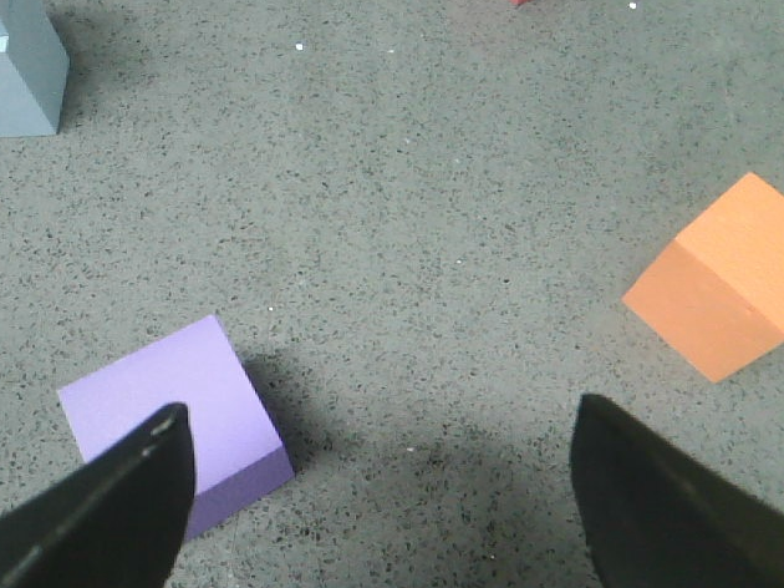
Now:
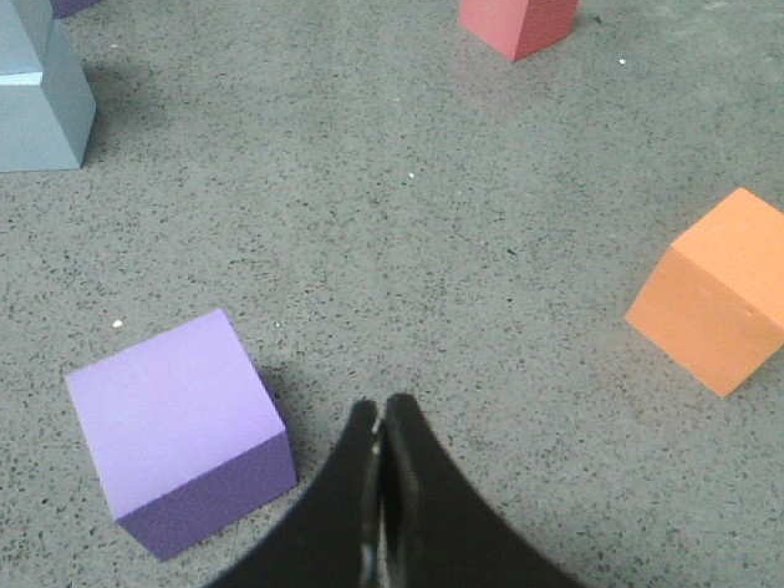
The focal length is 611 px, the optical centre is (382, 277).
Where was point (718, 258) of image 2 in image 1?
[722, 253]
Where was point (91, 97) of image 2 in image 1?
[63, 52]
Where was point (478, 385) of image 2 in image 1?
[473, 372]
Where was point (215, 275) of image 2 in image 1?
[205, 256]
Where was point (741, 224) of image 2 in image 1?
[747, 214]
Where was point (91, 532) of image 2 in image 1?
hidden
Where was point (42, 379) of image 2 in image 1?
[34, 369]
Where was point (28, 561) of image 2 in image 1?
hidden
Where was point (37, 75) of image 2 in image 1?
[2, 40]
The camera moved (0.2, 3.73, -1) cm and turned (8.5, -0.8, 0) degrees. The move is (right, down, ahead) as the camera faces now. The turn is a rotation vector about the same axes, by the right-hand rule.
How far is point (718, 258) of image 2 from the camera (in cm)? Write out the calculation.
In image 1: (722, 253)
Lens distortion: small
Corrected for the turn = (722, 253) rotated by (-8.5, 0.8, 0) degrees = (735, 344)
Shift in y = 344 - 258 = 86 px
Pixels from centre = 344 - 277 = 67 px
Depth = (focal length * move down - pixels from centre * move ahead) / shift = (611 * 3.73 - 67 * (-1)) / 86 = (2279.03 - (-67)) / 86 = 2346.03 / 86 = 27.3 cm
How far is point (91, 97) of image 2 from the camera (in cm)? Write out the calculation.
In image 1: (63, 52)
Lens distortion: small
Corrected for the turn = (63, 52) rotated by (-8.5, 0.8, 0) degrees = (87, 151)
Shift in y = 151 - 97 = 54 px
Pixels from centre = 151 - 277 = -126 px
Depth = (focal length * move down - pixels from centre * move ahead) / shift = (611 * 3.73 - (-126) * (-1)) / 54 = (2279.03 - 126) / 54 = 2153.03 / 54 = 39.9 cm
